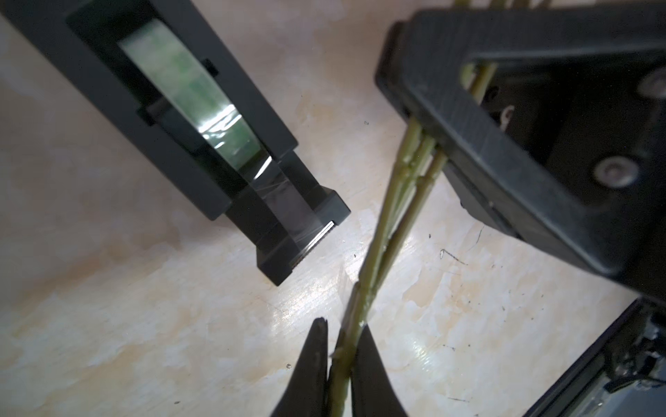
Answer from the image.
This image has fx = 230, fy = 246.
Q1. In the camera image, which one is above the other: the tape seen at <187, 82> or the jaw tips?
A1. the tape seen at <187, 82>

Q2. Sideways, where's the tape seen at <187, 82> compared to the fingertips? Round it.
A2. left: 4 centimetres

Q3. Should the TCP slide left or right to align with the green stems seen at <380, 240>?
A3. right

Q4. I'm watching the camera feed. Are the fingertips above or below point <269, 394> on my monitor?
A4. above

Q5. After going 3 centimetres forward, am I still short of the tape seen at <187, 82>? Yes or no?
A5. no

